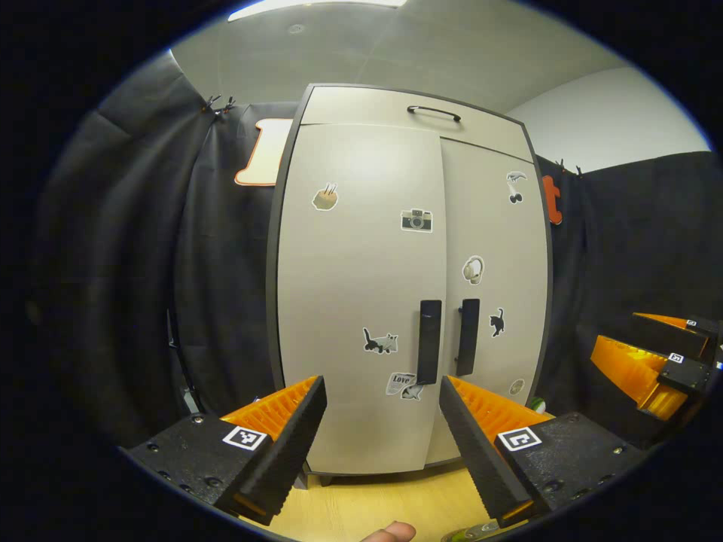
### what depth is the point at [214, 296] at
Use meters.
about 0.637 m

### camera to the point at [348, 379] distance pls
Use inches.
about 12.3 in

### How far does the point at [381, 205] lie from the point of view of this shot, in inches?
about 12.9 in

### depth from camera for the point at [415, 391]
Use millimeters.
about 317 mm

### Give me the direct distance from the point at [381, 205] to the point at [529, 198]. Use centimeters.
about 30.6 cm

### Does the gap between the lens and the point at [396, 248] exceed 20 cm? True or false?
true

